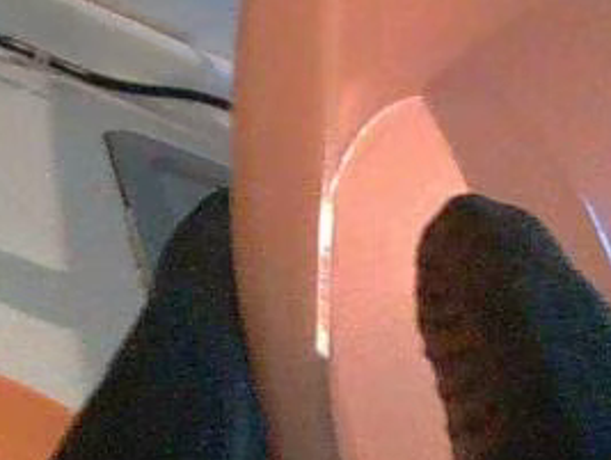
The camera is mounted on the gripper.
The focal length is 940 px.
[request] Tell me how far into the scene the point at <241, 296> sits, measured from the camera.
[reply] 7.2cm.
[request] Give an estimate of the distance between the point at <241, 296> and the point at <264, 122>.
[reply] 1.4cm.
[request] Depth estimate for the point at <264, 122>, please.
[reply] 7.3cm.
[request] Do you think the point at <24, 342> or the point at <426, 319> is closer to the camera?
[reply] The point at <426, 319>.
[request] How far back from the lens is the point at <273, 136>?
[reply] 7.3cm.
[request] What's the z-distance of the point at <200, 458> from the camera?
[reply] 6.2cm.
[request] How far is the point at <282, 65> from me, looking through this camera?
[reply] 7.5cm.
